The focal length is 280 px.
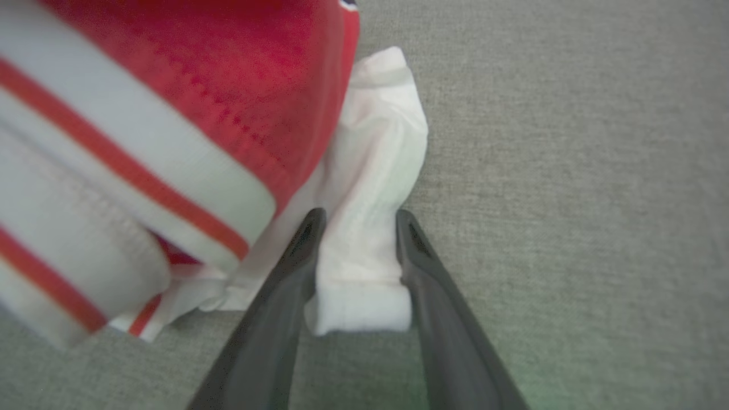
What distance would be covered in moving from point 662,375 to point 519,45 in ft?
0.434

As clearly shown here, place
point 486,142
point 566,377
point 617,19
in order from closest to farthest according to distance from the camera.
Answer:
point 566,377, point 486,142, point 617,19

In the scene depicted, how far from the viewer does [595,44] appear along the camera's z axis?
0.123m

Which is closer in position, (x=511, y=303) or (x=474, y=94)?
(x=511, y=303)

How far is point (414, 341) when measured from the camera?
7.9 centimetres

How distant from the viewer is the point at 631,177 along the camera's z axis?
0.092 m

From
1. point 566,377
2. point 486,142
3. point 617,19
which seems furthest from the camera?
point 617,19

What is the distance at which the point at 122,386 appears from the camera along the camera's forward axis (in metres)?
0.083

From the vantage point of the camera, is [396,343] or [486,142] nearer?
[396,343]

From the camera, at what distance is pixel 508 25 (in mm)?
134

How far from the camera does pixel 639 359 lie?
0.071 m

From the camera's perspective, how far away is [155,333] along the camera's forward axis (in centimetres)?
7.9

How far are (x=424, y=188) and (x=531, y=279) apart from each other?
44 mm

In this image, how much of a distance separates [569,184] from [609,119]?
0.036 metres

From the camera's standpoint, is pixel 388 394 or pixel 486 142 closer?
pixel 388 394

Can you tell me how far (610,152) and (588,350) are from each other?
0.068 metres

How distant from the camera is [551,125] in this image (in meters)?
0.104

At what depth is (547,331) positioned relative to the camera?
7.7cm

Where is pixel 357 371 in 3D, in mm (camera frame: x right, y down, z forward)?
(-2, 48, 78)

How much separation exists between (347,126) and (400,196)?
36 millimetres

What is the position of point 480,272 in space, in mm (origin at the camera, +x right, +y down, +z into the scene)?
(36, 22, 85)

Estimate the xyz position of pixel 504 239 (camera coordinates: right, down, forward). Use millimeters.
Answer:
(45, 12, 88)

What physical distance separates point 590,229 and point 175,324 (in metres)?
0.137
